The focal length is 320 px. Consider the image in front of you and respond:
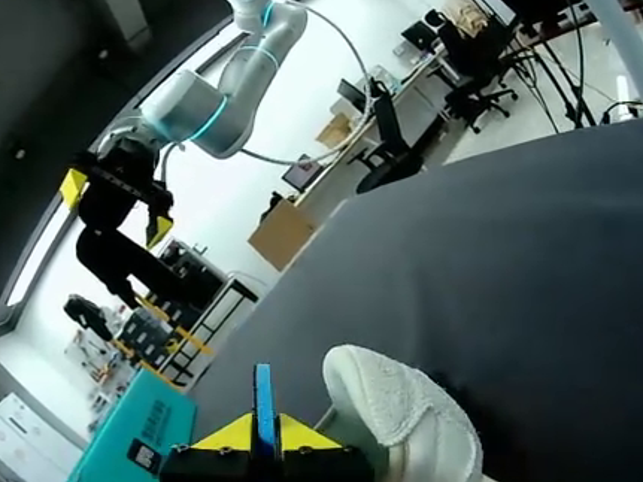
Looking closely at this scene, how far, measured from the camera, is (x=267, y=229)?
240.1cm

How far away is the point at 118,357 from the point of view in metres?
2.69

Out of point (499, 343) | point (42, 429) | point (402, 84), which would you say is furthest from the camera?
point (402, 84)

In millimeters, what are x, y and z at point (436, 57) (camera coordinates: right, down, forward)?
(1450, -2237, 3157)

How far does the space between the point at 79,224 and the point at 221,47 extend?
249.3 centimetres

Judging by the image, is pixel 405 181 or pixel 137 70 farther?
pixel 137 70

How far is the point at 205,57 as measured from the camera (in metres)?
2.80

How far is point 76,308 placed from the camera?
6.517 feet

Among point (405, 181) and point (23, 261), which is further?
point (23, 261)

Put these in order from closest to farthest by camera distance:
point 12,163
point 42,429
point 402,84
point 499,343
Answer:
point 499,343 → point 42,429 → point 12,163 → point 402,84

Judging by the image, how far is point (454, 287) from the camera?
27.3cm

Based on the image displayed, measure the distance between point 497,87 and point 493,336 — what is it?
378.3cm

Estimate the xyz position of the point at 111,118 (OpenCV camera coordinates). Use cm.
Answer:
(-197.8, -132.9, 245.9)

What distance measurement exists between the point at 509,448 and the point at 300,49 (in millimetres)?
4038

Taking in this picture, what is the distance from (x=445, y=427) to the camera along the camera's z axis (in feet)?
0.30

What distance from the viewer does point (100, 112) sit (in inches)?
94.93

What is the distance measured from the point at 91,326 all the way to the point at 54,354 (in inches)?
56.22

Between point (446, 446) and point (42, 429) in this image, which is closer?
point (446, 446)

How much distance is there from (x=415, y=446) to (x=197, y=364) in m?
3.40

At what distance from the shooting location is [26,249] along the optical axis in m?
2.11

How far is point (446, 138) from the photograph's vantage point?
3.33 m

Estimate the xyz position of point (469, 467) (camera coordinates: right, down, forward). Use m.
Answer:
(0.059, 0.077, 0.084)

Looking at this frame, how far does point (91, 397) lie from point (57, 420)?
60.2 centimetres
